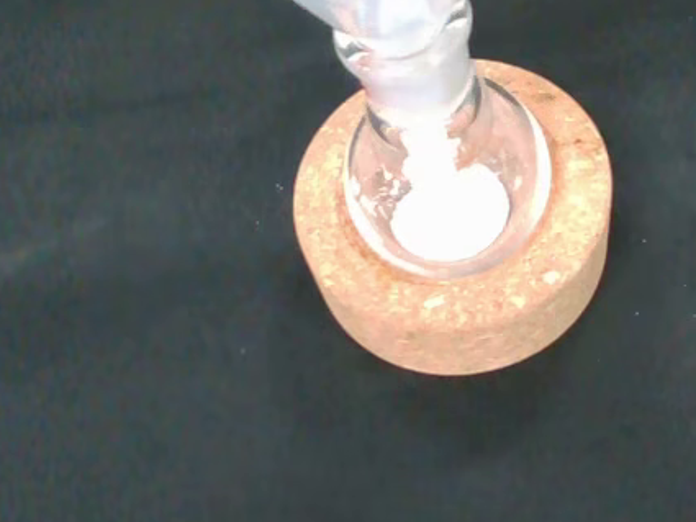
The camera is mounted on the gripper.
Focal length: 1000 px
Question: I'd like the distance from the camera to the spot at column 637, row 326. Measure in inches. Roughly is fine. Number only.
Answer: 10

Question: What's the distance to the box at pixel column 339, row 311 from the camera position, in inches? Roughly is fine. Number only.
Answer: Box not found.

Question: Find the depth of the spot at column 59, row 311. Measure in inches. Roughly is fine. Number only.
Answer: 11

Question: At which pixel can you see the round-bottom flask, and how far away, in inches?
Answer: column 444, row 179, 9 inches

